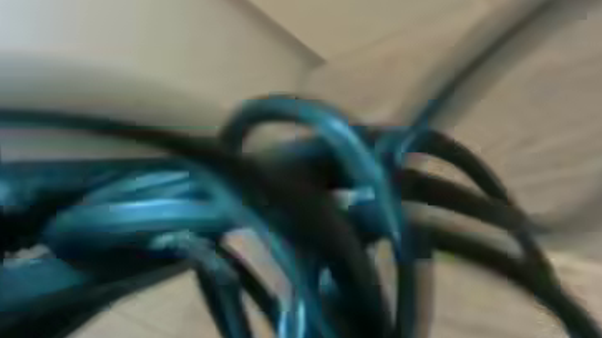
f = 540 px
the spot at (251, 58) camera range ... 1.08m.
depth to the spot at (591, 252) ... 0.40m.
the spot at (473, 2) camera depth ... 0.75m.
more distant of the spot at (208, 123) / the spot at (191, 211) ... The spot at (208, 123).
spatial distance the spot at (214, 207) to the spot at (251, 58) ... 1.02m.
